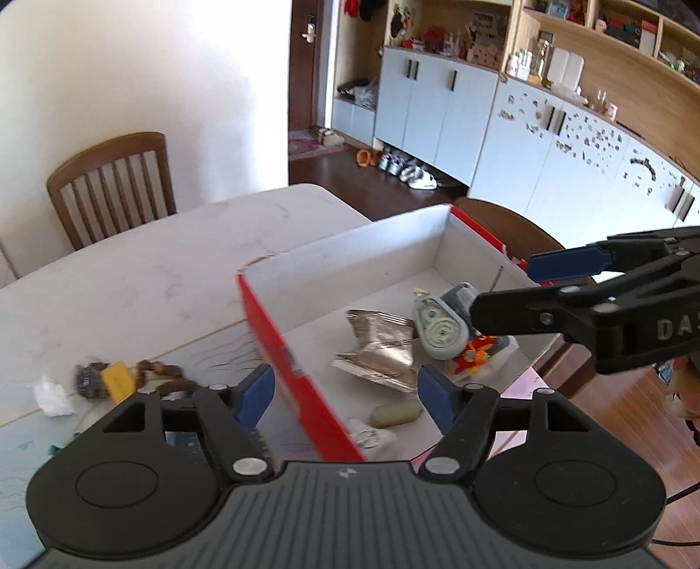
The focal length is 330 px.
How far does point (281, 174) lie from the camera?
136.8 cm

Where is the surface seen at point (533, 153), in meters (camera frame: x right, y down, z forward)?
(1.028, -0.767, 1.488)

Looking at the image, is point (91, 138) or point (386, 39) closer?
point (91, 138)

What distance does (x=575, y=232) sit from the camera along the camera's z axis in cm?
147.0

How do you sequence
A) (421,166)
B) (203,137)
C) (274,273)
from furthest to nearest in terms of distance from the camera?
(421,166)
(203,137)
(274,273)

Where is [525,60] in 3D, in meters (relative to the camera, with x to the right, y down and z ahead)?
(1.036, -1.354, 1.339)

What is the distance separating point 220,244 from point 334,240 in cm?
23.5

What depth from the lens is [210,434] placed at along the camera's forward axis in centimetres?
7.2

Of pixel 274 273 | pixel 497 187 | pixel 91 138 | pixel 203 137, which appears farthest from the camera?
pixel 497 187

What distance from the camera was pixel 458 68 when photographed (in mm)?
1599

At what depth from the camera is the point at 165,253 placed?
450mm

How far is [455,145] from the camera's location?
1.905m

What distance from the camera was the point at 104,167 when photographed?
2.692ft

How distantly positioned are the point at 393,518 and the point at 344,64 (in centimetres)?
320.0

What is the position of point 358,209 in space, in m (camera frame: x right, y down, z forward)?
(0.071, -0.514, 2.004)

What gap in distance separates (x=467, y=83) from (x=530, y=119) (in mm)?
473

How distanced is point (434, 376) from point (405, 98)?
7.920ft

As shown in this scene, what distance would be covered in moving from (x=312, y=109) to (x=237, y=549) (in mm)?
3334

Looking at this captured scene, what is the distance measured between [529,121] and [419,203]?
942 mm

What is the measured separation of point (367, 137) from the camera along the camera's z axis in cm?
255.1

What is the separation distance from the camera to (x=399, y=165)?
7.610ft

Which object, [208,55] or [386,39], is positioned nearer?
[208,55]
